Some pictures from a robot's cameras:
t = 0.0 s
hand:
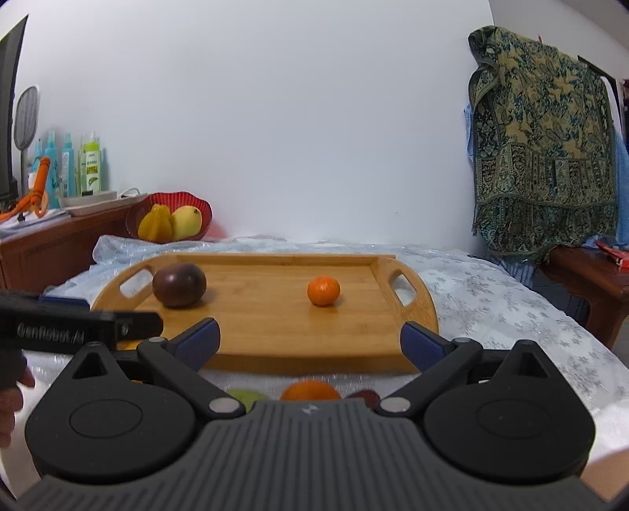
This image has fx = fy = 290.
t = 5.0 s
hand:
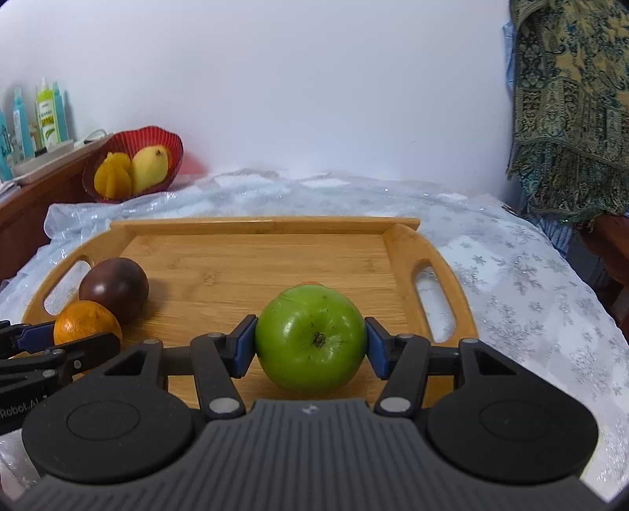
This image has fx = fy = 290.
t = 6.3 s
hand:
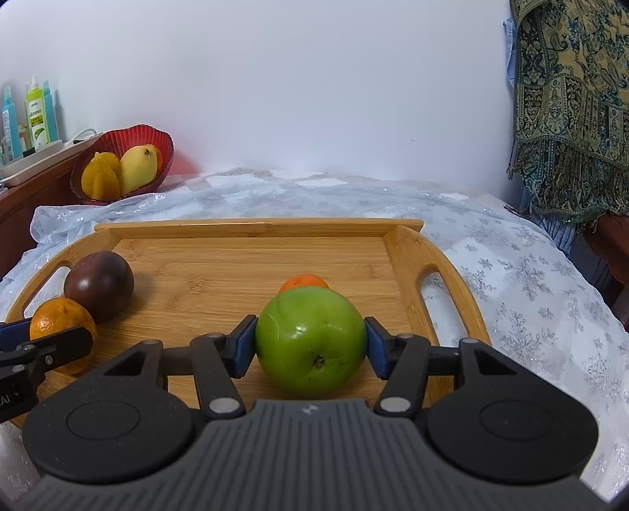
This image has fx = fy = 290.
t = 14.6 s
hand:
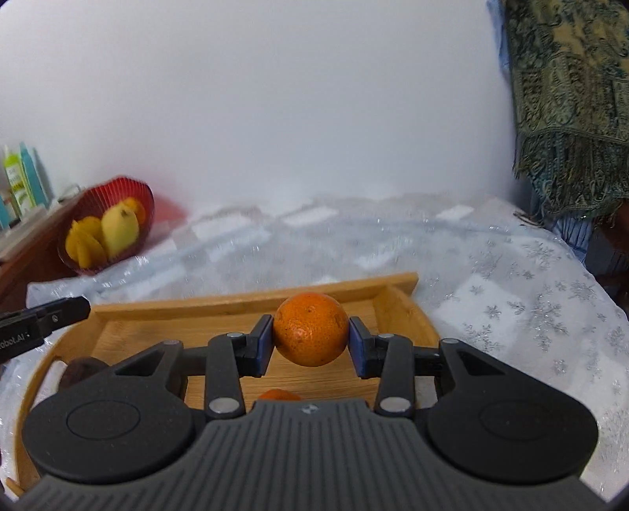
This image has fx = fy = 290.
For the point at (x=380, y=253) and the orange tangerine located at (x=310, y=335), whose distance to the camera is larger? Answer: point at (x=380, y=253)
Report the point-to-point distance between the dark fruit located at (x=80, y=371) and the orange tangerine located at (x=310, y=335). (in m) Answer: 0.201
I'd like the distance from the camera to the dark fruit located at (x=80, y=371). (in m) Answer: 0.165
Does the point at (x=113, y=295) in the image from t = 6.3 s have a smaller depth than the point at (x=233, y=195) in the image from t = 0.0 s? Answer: Yes.
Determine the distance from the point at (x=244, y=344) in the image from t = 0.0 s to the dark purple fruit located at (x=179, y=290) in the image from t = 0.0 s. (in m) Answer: 0.105
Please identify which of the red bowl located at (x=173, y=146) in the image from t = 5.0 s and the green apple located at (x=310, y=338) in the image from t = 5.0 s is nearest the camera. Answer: green apple
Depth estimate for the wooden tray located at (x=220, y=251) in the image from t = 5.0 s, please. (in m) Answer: 0.292
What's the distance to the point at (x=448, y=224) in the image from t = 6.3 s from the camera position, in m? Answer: 0.356
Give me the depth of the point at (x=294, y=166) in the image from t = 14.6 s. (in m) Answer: 0.538
